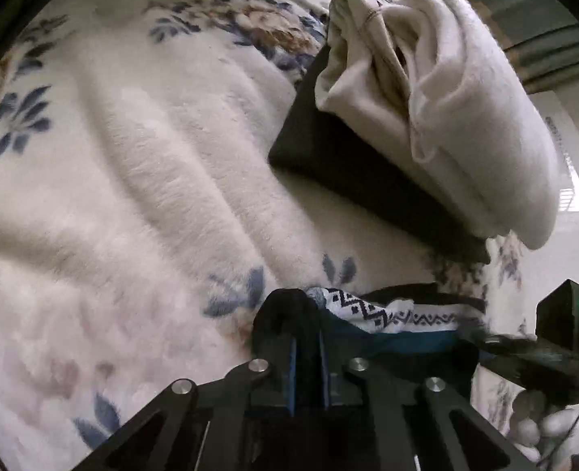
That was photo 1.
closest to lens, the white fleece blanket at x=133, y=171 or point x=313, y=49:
The white fleece blanket at x=133, y=171
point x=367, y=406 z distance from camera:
57 mm
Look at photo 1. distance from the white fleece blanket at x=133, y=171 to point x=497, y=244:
551 mm
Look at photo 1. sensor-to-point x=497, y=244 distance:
361 mm
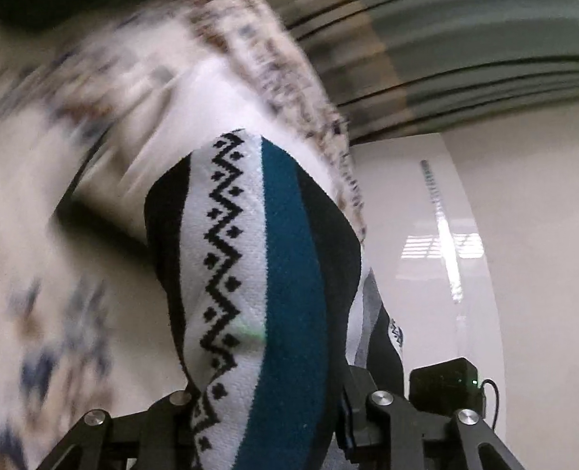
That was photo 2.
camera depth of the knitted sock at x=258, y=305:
69 mm
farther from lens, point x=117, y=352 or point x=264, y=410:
Point x=117, y=352
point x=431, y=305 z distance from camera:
814 mm
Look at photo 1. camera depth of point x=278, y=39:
189 mm
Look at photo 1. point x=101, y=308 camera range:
89 mm
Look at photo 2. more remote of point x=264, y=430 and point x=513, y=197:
Point x=513, y=197
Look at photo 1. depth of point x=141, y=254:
108 mm
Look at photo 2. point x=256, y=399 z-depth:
60 mm
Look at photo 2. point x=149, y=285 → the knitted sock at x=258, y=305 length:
291 mm
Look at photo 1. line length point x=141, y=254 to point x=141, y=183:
36 mm
